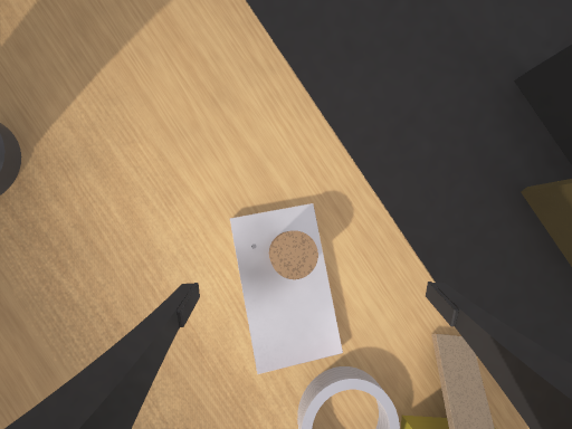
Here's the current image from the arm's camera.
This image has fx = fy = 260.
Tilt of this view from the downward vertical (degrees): 7
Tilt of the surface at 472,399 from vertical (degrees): 66
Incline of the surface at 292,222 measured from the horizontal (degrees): 0
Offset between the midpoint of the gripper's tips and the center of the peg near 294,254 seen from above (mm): 10
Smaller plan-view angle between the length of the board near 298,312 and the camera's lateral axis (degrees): 79
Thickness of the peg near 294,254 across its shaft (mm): 44
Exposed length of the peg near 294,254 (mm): 31
